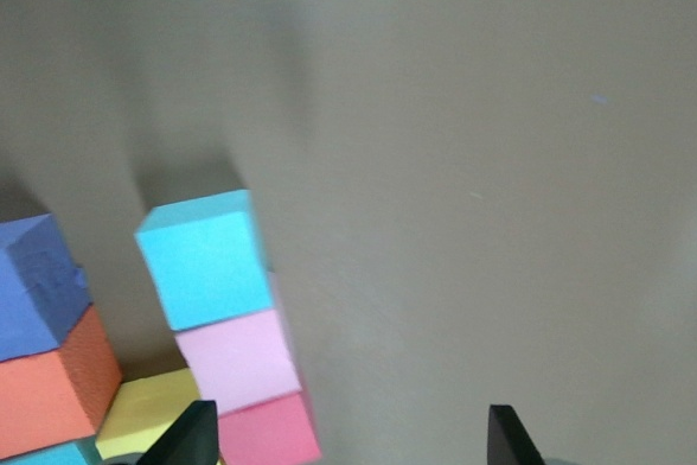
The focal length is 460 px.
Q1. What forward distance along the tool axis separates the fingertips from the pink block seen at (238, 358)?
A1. 4 inches

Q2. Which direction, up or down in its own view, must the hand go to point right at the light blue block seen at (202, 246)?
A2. up

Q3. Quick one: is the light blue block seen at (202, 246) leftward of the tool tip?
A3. yep

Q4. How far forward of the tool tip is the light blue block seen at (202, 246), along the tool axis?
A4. 3 inches

